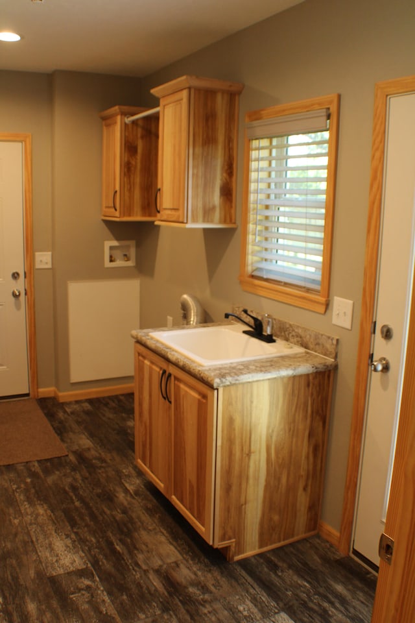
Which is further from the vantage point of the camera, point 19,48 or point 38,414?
point 38,414

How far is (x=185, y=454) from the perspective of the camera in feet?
8.86

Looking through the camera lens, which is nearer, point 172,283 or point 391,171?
point 391,171

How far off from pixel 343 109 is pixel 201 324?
1.41 metres

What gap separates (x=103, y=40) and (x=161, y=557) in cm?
288

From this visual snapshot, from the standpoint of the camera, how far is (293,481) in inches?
107

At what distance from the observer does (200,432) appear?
8.34 feet

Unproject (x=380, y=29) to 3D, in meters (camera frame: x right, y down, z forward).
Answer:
(0.69, -1.12, 2.31)

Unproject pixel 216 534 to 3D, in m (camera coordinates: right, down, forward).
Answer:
(0.04, 0.98, 2.55)

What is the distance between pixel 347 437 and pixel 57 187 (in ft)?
9.65

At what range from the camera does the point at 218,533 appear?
2.55m

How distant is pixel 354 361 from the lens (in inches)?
101

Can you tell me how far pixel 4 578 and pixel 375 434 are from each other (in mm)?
1704

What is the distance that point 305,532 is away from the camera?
2820mm

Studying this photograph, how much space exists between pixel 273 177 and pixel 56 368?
8.47ft

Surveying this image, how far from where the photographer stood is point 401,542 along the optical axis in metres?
1.02

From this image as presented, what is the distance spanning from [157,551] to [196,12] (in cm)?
262

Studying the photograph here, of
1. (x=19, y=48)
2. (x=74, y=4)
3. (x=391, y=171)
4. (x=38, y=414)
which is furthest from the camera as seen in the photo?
(x=38, y=414)

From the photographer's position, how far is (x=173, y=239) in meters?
4.24

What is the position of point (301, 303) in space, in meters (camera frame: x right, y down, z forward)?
(0.47, -0.04, 2.87)

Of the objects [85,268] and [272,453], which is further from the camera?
[85,268]

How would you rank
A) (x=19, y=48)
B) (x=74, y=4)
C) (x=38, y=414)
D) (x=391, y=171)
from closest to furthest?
(x=391, y=171) → (x=74, y=4) → (x=19, y=48) → (x=38, y=414)

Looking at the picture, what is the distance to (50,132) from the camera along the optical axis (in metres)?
4.46
